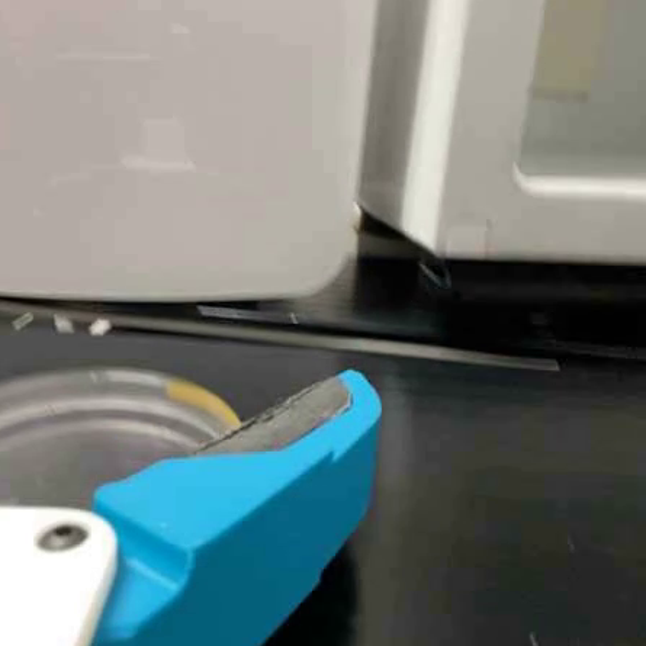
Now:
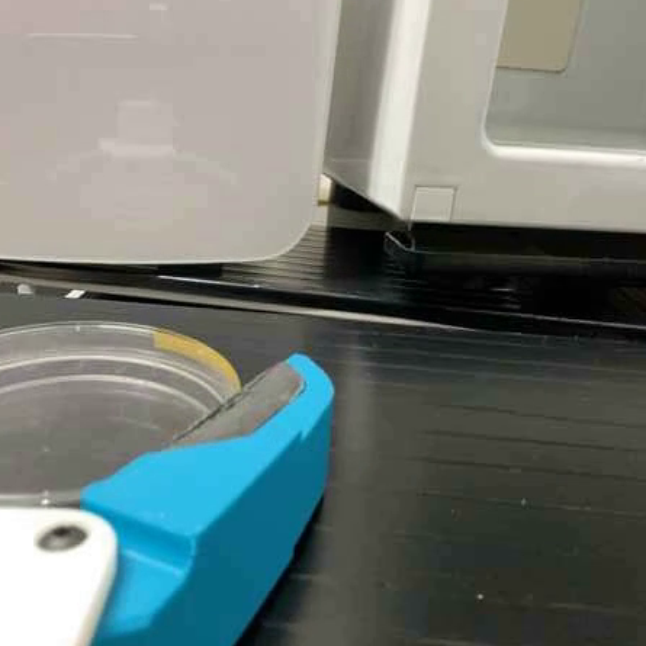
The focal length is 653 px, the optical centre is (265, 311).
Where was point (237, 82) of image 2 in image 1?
[274, 125]
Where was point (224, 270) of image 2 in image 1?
[260, 306]
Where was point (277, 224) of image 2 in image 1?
[314, 260]
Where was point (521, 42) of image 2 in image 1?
[551, 74]
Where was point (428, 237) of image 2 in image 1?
[464, 270]
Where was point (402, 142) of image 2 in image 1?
[436, 181]
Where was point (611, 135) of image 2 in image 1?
[645, 163]
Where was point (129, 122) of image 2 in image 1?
[172, 166]
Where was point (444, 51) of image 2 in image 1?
[476, 93]
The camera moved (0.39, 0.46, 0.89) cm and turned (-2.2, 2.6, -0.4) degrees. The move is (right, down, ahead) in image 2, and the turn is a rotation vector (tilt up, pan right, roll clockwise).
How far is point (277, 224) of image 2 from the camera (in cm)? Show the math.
Same point in image 1: (314, 260)
Lens distortion: small
With the camera's turn undone = (314, 260) rotated by (2.2, -2.6, 0.4) degrees = (285, 235)
Parallax in y = 235 - 224 = 11 px
Pixels from centre = 235 - 311 = -76 px
Depth = (focal length * move down - pixels from centre * move ahead) / parallax = (653 * 0.46 - (-76) * 0.89) / 11 = (300.38 - (-67.64)) / 11 = 368.02 / 11 = 33.5 cm
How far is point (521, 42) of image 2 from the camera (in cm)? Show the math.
Same point in image 1: (551, 74)
Lens distortion: small
With the camera's turn undone = (551, 74) rotated by (2.2, -2.6, 0.4) degrees = (522, 52)
Parallax in y = 52 - 42 = 10 px
Pixels from centre = 52 - 311 = -259 px
Depth = (focal length * move down - pixels from centre * move ahead) / parallax = (653 * 0.46 - (-259) * 0.89) / 10 = (300.38 - (-230.51)) / 10 = 530.89 / 10 = 53.1 cm
